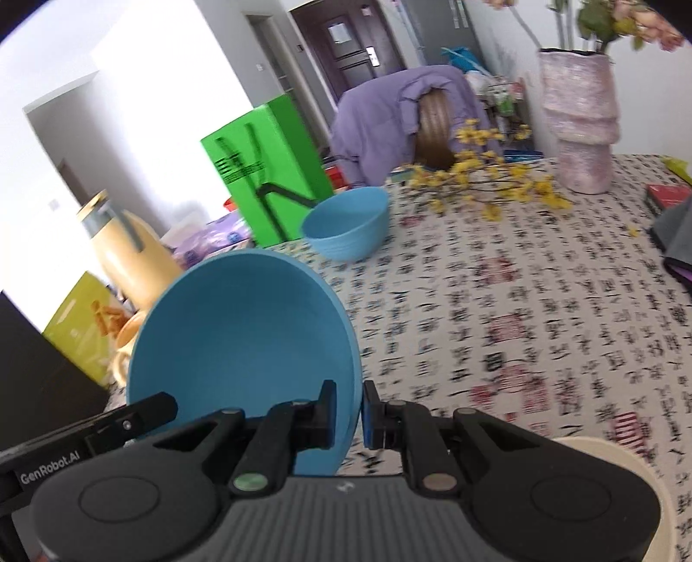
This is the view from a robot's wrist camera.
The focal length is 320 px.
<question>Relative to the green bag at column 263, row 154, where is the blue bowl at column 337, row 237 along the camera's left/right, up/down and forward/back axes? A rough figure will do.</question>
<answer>right: 135 mm / down: 175 mm / back: 79 mm</answer>
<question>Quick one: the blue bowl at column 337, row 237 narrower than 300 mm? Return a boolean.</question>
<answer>true</answer>
